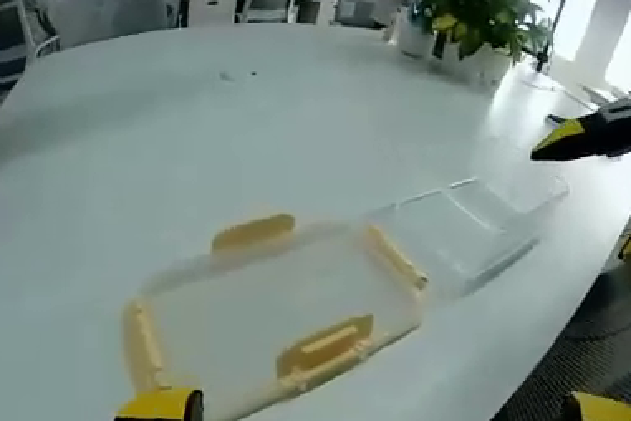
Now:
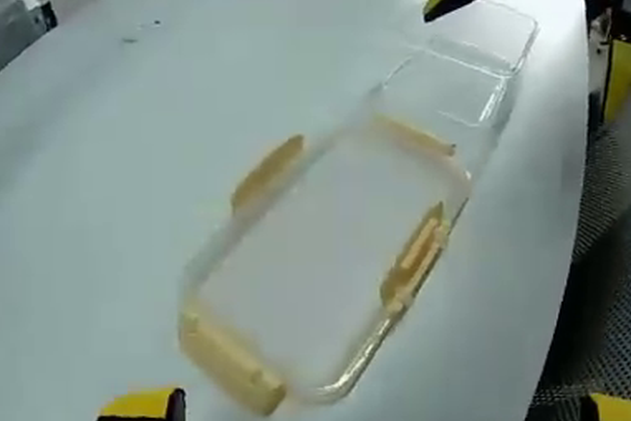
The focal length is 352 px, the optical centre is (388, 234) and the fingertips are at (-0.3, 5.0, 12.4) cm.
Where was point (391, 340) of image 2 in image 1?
[277, 408]
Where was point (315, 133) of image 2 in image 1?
[313, 223]
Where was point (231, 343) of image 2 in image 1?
[153, 342]
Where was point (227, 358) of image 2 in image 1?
[144, 349]
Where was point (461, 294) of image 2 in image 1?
[358, 402]
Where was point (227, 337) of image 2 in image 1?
[153, 336]
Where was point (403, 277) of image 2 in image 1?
[302, 361]
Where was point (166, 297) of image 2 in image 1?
[127, 286]
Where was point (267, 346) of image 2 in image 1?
[176, 360]
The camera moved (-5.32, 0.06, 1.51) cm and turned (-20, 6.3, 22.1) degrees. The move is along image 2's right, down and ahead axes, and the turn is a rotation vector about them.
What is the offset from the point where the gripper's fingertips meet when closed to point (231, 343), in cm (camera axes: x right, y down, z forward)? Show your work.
In image 1: (153, 342)
Lens distortion: too large to triangulate
Depth: about 14.5 cm
Right of the camera: about -7.2 cm
Down from the camera: about 5.1 cm
From the fingertips = (right, down, depth) - fingertips = (-7.2, 5.1, 14.5) - (-0.3, 5.0, 12.4) = (-6.9, 0.1, 2.1) cm
Between the fingers? no
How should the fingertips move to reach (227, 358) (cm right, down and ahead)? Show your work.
In image 1: (144, 349)
Lens distortion: too large to triangulate
Depth: about 13.9 cm
Right of the camera: about -7.2 cm
Down from the camera: about 5.6 cm
From the fingertips = (right, down, depth) - fingertips = (-7.2, 5.6, 13.9) - (-0.3, 5.0, 12.4) = (-6.9, 0.6, 1.5) cm
Between the fingers? no
